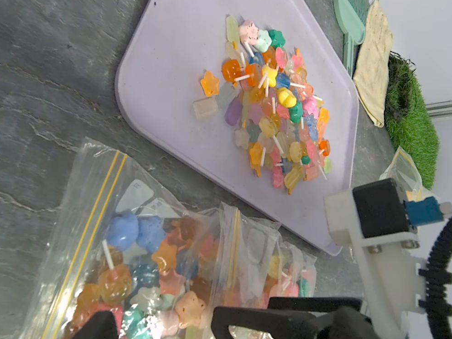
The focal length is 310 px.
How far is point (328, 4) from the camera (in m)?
0.494
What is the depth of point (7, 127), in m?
0.171
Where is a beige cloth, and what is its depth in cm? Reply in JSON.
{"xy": [370, 74], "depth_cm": 59.6}
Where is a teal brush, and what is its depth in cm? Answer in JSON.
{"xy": [351, 4], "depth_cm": 54.7}
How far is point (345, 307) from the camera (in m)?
0.093
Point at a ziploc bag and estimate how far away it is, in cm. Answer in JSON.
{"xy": [132, 251], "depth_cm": 20.3}
